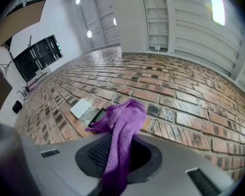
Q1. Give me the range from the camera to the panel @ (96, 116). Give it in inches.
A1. ~8.9 in

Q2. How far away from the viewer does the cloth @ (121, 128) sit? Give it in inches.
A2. ~3.6 in

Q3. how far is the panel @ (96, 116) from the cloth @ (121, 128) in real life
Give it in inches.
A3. ~6.5 in

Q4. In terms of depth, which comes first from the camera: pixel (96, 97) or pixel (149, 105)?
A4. Pixel (149, 105)

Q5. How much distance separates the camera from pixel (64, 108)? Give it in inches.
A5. ~11.9 in

